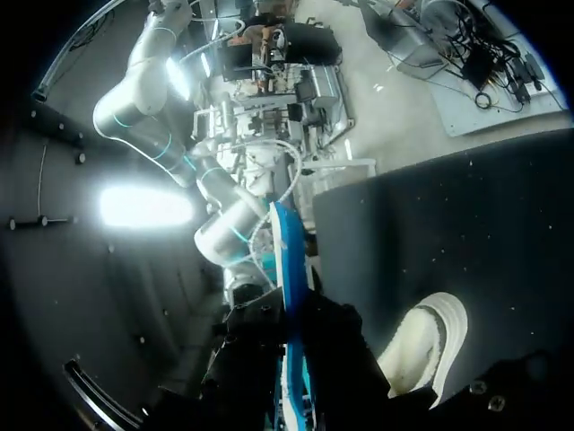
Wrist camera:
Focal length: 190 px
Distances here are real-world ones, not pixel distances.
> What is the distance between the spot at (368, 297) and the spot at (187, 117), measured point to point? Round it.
5.9 m
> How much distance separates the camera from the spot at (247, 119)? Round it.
3.3 m
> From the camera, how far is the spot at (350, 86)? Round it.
1.4 m
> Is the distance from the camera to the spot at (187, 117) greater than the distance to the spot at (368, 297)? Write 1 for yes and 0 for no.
1
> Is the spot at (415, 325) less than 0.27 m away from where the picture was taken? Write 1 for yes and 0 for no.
1
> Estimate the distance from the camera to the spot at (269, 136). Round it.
3.5 m
